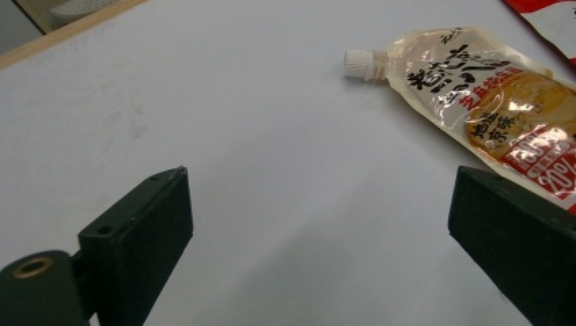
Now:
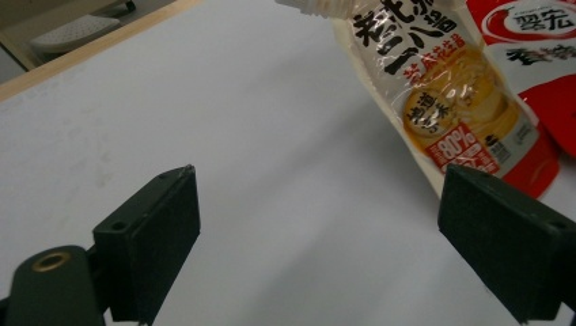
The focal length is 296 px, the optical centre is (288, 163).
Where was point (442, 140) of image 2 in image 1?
moved
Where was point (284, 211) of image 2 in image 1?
[330, 168]
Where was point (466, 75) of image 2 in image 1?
moved
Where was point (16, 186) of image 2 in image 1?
[52, 136]
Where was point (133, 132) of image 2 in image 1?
[168, 87]
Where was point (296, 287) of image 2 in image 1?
[345, 243]
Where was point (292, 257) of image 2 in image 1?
[340, 214]
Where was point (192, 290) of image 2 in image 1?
[234, 241]
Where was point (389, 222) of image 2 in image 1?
[443, 183]
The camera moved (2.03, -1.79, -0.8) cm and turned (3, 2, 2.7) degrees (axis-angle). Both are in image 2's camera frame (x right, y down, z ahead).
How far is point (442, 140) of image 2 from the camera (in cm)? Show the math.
Same point in image 1: it moved, so can't triangulate
Depth ~ 14.8 cm
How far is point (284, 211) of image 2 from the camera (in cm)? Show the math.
Same point in image 1: (330, 168)
Lens distortion: small
With the camera's turn undone = (330, 168) rotated by (-3, -2, -2.7) degrees = (320, 182)
Shift in x = 320 - 284 = 36 px
Pixels from centre = 320 - 288 = 32 px
Depth = (focal length * move right - pixels from centre * move ahead) / shift = (296 * 2.03 - 32 * (-0.8)) / 36 = (600.88 - (-25.6)) / 36 = 626.48 / 36 = 17.4 cm
